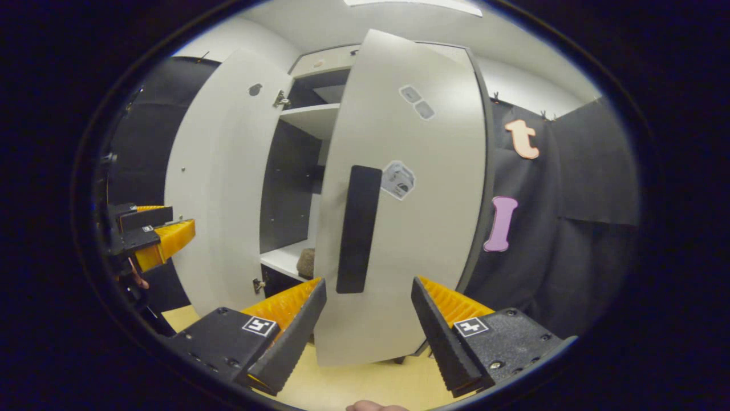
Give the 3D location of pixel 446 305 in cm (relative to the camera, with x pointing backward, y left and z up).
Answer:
(-9.5, -5.1, -7.0)

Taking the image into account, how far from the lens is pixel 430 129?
261 millimetres

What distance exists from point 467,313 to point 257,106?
0.53 m

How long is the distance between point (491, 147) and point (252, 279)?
0.65 metres

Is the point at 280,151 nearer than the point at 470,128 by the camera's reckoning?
No

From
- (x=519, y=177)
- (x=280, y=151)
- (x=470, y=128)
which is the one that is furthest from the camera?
(x=519, y=177)

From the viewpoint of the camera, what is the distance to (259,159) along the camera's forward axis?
0.38 m

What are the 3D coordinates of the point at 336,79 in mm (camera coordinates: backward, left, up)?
(-409, 91, 445)

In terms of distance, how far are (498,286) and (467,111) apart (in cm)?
97.5

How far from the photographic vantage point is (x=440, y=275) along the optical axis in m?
0.29

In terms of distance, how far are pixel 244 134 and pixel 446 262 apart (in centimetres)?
51.3

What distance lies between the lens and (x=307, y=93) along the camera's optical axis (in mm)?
466

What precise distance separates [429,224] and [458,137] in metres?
0.18

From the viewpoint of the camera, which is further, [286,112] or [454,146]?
[286,112]

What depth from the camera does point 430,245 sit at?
283 millimetres

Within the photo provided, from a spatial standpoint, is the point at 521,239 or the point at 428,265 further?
the point at 521,239

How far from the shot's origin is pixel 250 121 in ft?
1.02

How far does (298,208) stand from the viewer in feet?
1.98

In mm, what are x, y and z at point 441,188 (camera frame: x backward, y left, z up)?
(-272, -119, 39)

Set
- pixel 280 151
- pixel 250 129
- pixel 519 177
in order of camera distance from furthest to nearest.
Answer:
pixel 519 177
pixel 280 151
pixel 250 129

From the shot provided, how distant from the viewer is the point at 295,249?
55.9 centimetres

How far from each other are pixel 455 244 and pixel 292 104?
1.901 feet

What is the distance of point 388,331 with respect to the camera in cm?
31.3
